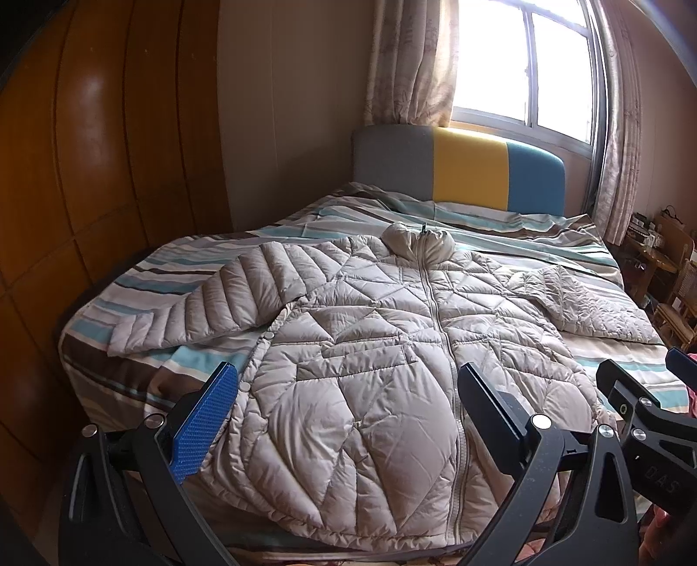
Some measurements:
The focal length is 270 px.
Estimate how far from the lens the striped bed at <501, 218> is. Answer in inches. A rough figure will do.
42 in
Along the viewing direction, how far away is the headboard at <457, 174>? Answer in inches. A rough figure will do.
42 in
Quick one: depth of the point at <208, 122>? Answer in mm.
1279 mm
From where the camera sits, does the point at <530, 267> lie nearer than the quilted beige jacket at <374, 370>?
no
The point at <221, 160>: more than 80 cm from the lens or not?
yes
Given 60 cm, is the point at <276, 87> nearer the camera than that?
no
